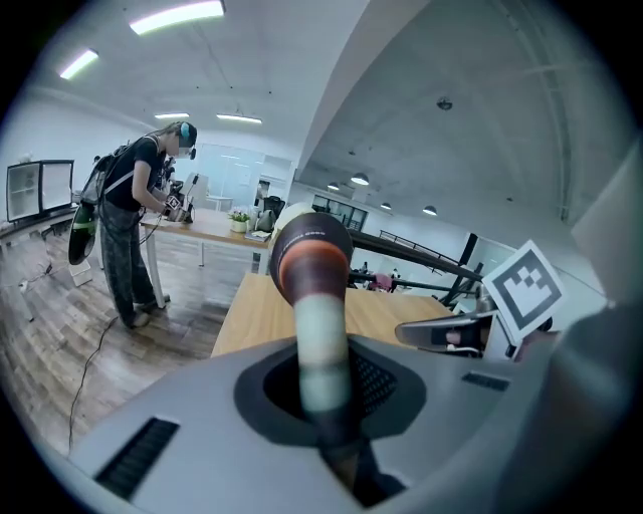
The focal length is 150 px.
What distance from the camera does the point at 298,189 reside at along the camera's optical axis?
6135 mm

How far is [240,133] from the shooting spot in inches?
132.25

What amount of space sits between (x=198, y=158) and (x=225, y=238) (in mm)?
4823

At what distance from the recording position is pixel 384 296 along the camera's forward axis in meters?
0.727

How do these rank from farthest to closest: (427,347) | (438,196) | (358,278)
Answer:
(438,196) → (358,278) → (427,347)

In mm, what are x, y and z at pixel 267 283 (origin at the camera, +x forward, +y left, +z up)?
(550, 204, -100)

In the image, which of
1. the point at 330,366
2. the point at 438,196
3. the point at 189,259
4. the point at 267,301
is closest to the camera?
the point at 330,366

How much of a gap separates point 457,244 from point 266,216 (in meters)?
6.331

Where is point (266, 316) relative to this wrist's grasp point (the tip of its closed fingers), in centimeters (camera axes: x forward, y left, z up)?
(28.4, 16.1, -11.4)

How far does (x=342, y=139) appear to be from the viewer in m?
3.546

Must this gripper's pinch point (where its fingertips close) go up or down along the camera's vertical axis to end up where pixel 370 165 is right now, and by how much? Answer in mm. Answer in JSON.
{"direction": "up", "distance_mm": 3229}

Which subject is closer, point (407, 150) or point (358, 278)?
point (358, 278)

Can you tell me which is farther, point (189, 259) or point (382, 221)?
point (382, 221)

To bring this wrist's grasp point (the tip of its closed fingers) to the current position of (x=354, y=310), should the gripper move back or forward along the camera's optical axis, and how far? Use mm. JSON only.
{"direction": "forward", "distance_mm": 435}

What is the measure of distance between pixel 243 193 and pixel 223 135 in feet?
6.425

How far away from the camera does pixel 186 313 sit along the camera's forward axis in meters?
1.017

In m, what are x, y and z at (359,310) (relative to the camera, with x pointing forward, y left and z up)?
(0.554, -0.146, -0.206)

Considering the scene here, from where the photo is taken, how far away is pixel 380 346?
80 mm

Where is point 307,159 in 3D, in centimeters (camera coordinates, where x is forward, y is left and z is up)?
(316.3, 31.5, 230.8)

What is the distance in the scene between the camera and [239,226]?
99.8 cm

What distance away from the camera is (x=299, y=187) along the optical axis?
6.104 m

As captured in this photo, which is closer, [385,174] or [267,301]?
[267,301]

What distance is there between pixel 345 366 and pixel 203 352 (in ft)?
4.213

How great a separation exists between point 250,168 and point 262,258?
431.9 centimetres

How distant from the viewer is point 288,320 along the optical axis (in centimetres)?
40.7

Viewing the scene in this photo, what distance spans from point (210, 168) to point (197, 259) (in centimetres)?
349.8

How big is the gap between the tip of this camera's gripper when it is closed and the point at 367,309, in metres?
0.521
